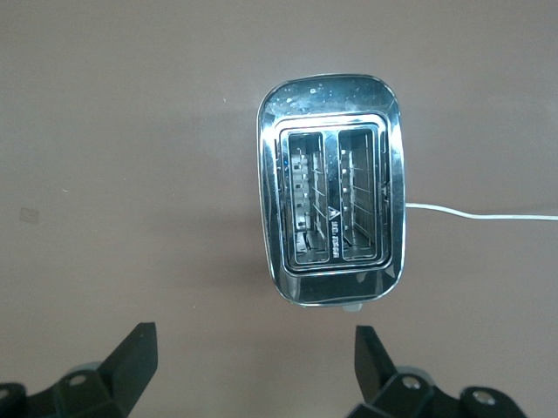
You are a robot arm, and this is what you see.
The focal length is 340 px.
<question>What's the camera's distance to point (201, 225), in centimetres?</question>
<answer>54.7 cm</answer>
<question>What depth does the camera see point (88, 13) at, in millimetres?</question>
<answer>497 mm</answer>
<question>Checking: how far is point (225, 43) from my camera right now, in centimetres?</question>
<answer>50.6 cm</answer>
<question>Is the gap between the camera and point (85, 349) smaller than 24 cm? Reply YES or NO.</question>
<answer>NO</answer>
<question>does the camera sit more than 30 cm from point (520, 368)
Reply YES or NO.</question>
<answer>YES</answer>
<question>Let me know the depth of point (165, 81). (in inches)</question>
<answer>20.2 in</answer>
